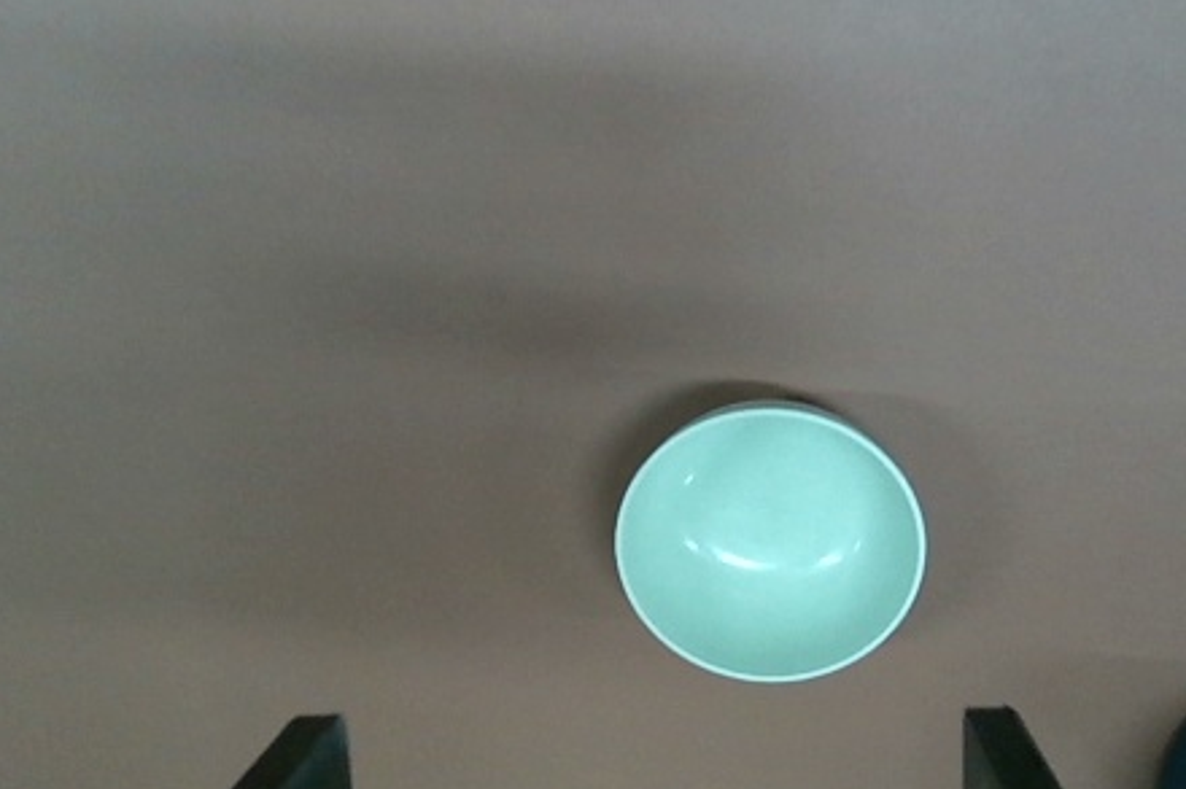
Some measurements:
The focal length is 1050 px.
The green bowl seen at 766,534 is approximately 13.4 centimetres in width.
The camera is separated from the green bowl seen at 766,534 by 50.5 centimetres.
